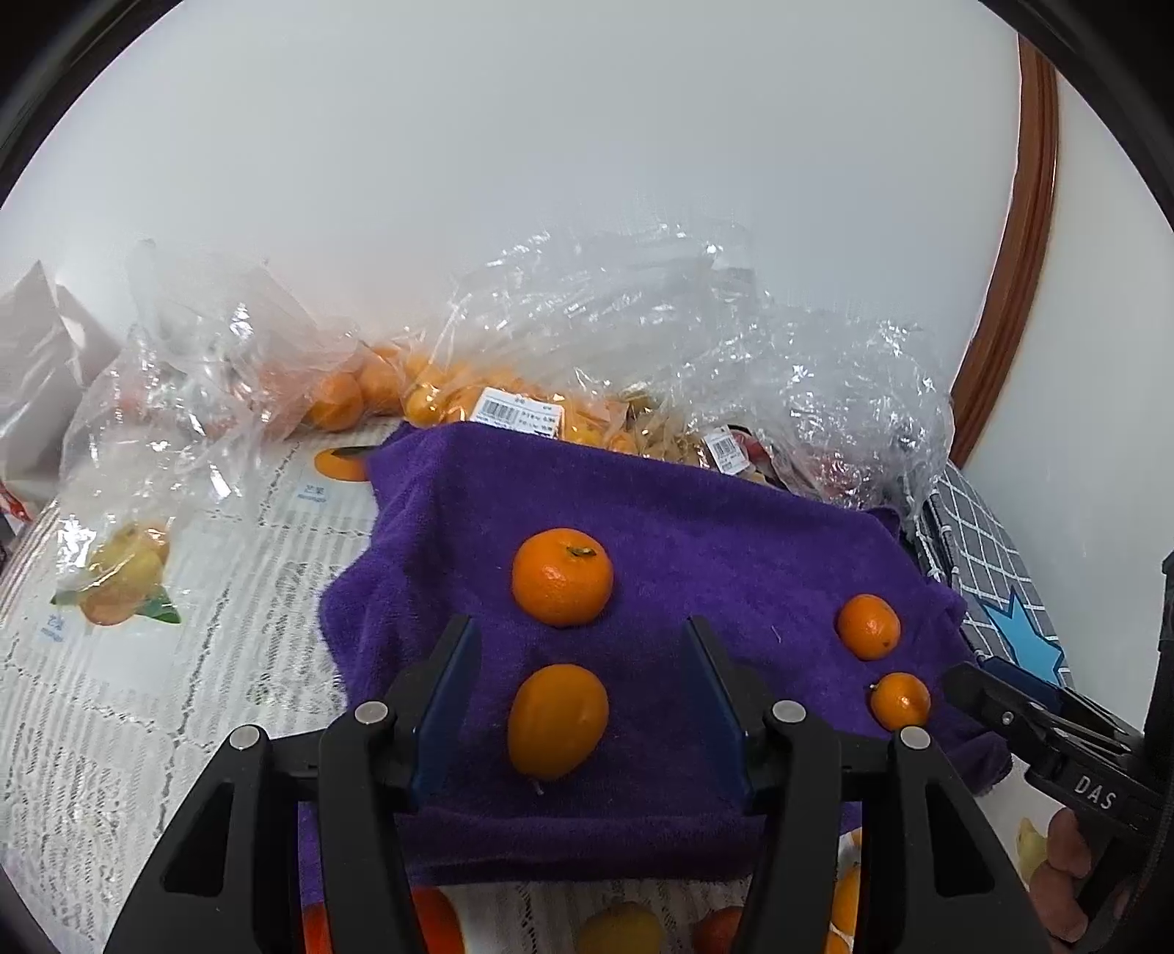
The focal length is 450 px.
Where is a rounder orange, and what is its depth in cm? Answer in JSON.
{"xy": [562, 588], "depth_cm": 17.4}
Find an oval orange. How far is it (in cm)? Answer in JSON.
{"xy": [558, 720], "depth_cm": 12.9}
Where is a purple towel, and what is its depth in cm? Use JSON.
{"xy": [734, 558], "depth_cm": 27.0}
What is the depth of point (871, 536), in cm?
30.0
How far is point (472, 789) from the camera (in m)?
0.121
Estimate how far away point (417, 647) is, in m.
0.140
